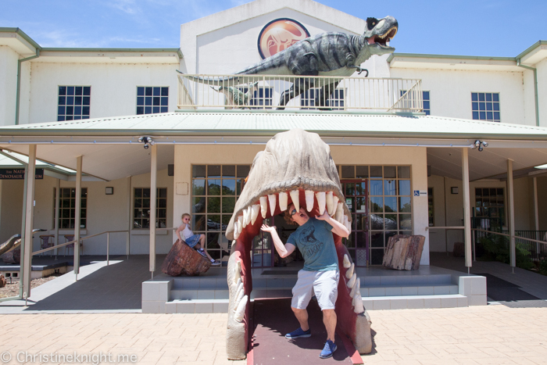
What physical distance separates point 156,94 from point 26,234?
26.2ft

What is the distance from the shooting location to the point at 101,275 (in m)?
7.49

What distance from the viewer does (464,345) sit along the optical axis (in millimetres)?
3846

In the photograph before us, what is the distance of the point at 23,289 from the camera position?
18.1 feet

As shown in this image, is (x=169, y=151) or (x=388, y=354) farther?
(x=169, y=151)

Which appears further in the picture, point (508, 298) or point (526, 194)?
point (526, 194)

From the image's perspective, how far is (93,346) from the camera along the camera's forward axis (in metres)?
3.82

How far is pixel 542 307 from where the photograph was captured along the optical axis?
17.5ft

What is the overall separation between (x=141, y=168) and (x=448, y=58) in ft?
38.2

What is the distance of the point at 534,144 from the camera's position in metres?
5.66

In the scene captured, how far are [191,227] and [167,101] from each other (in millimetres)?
6637

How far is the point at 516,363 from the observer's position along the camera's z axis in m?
3.37

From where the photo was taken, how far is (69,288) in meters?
6.46

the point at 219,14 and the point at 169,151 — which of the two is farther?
the point at 219,14

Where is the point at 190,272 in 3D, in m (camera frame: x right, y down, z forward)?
(-1.46, 1.58, 5.82)

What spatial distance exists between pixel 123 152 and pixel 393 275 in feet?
19.0

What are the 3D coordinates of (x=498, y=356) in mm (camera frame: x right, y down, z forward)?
(2410, 1863, 3539)

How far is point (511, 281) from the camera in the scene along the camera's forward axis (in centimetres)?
673

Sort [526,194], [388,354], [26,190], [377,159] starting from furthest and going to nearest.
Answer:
1. [526,194]
2. [377,159]
3. [26,190]
4. [388,354]

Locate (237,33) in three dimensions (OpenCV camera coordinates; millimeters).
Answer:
(-1350, -5637, 12570)

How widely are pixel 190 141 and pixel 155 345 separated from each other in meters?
2.99

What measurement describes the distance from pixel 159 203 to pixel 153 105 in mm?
3647

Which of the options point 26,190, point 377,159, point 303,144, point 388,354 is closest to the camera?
point 303,144
